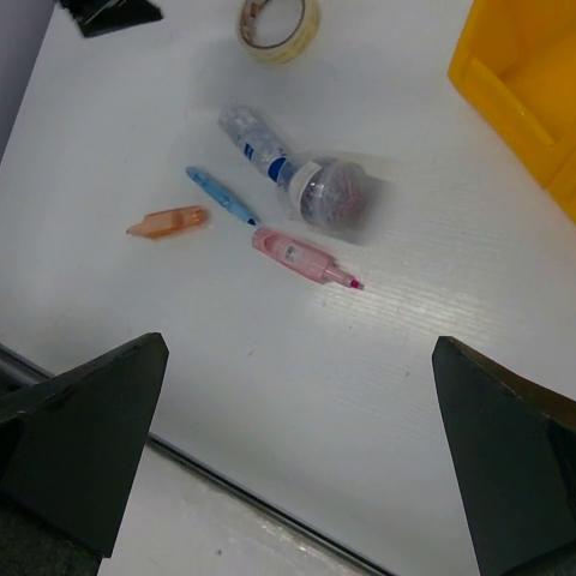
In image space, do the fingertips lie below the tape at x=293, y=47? yes
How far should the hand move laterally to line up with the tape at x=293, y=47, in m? left: 0.02 m
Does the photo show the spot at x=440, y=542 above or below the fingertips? below
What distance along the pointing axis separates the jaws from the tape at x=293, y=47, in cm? roughly 39 cm
